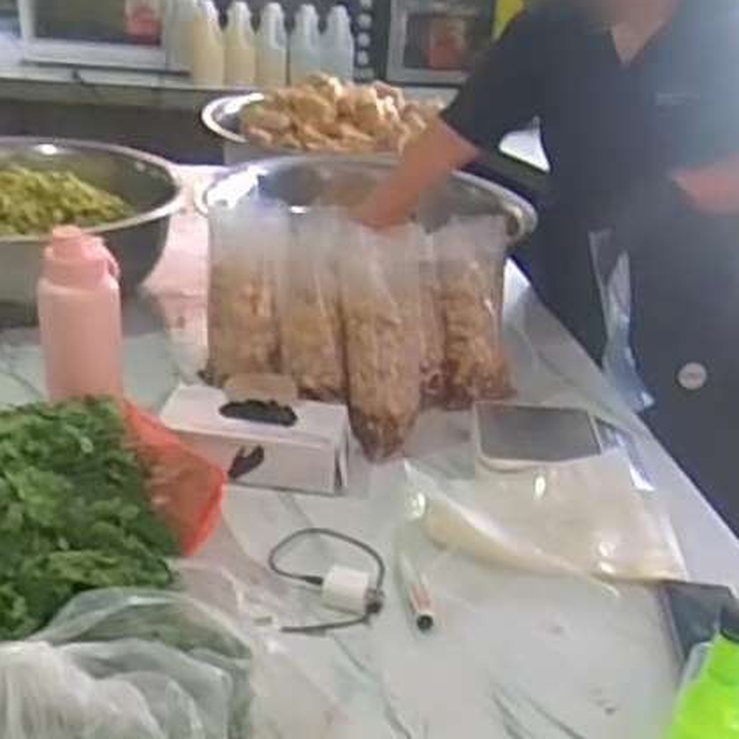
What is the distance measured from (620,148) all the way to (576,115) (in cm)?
9.8

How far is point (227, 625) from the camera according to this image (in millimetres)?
824

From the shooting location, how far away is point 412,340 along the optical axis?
1245 mm

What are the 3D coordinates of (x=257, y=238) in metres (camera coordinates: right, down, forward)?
(-0.145, -0.170, 1.303)

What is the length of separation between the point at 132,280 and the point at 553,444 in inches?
29.60

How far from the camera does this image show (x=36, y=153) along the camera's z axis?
168.7 centimetres

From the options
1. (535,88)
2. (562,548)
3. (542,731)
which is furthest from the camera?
(535,88)

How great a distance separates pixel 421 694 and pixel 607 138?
972mm

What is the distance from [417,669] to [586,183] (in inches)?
37.55

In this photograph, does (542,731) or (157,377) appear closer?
(542,731)

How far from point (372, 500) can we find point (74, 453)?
387 mm

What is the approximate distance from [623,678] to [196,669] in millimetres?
403

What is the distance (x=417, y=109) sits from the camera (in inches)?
84.38

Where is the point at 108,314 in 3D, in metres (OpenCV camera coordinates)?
(-0.302, -0.064, 1.164)

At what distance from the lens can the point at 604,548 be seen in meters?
1.07

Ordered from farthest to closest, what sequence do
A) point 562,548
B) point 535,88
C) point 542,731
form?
point 535,88 > point 562,548 > point 542,731

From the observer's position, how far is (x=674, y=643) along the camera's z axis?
96.8cm

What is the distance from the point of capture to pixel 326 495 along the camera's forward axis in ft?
3.84

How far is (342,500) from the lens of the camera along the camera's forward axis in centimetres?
118.1

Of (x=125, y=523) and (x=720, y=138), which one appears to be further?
(x=720, y=138)

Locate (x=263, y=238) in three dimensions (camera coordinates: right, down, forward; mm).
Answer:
(-137, -169, 1297)

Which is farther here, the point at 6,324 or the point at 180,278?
the point at 180,278

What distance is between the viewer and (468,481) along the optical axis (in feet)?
3.84
